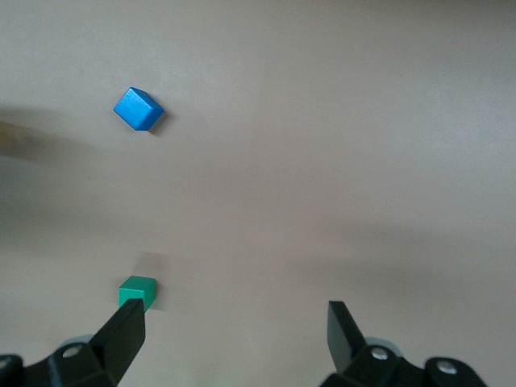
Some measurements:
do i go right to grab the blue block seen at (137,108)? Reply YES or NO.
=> NO
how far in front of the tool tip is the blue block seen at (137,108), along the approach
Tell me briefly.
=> Looks like 355 millimeters.
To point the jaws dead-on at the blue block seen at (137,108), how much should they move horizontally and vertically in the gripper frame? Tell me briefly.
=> Move 182 millimeters to the left and 158 millimeters up.
